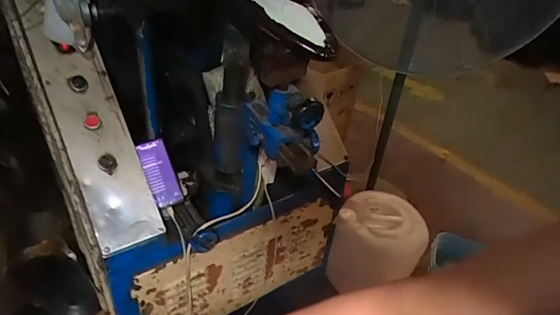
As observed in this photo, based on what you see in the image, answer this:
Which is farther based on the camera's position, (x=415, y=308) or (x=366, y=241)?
(x=366, y=241)

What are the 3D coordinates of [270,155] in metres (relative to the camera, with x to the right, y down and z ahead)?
(-0.017, -0.004, 0.715)

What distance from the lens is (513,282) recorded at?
0.243 metres

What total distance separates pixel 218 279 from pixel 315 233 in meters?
0.316

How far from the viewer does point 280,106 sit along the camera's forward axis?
2.194 feet

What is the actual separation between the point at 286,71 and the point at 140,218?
41.6cm

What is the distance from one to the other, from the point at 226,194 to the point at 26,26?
541 mm

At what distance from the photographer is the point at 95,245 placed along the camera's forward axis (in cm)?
77.9

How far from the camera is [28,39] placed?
80.9cm

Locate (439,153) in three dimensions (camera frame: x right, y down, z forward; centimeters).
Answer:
(97.8, -2.2, 245.5)

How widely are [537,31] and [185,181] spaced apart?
1055 millimetres

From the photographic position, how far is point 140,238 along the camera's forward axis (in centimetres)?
80.2

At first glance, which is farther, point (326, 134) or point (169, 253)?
point (326, 134)

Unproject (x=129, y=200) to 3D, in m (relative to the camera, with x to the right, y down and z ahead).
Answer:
(-0.306, 0.088, 0.811)

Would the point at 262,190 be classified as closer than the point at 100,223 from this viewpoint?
No

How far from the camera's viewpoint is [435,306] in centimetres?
28.3

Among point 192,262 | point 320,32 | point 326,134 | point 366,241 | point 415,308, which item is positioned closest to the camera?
point 415,308

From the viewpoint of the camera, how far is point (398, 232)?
1.333 metres

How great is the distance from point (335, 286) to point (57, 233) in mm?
950

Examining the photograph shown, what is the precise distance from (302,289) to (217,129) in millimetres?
811

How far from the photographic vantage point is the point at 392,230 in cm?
133.0

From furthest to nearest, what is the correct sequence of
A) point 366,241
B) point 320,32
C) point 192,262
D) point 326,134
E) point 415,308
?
point 366,241
point 326,134
point 192,262
point 320,32
point 415,308

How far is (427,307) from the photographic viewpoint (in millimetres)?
287
